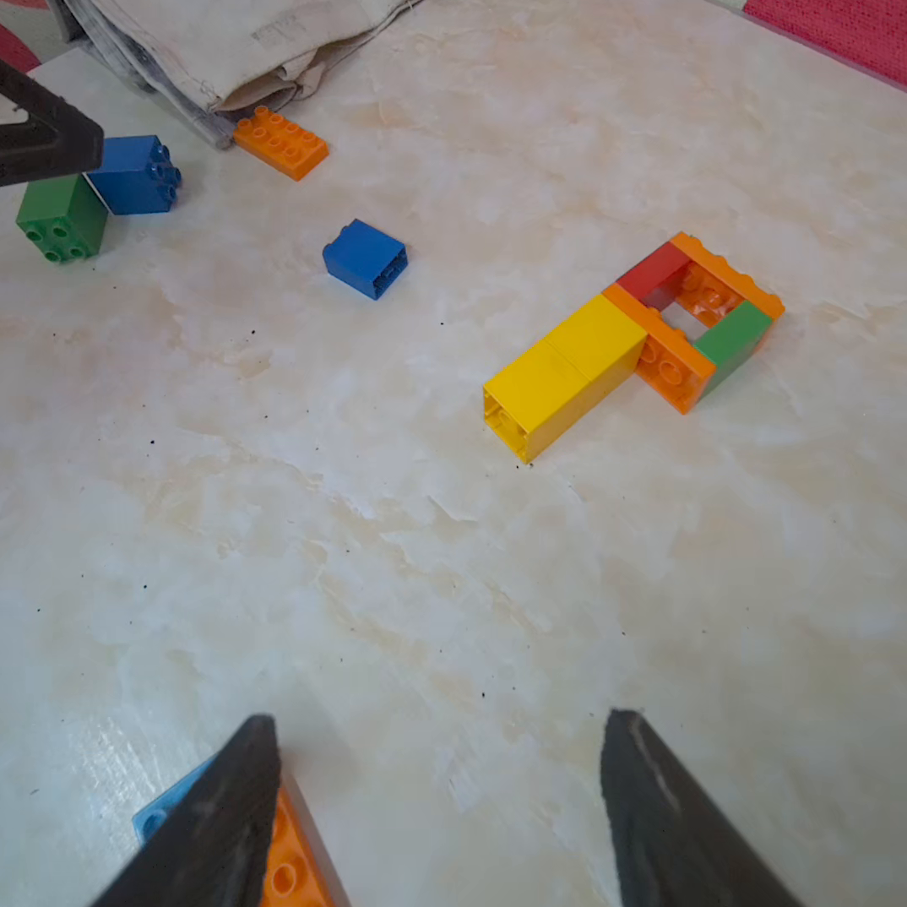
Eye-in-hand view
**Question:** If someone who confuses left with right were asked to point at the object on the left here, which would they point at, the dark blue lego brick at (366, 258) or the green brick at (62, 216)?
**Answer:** the dark blue lego brick

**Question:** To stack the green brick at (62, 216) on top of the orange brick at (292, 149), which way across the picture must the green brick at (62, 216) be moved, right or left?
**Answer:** right

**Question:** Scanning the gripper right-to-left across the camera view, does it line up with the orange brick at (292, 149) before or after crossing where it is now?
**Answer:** after

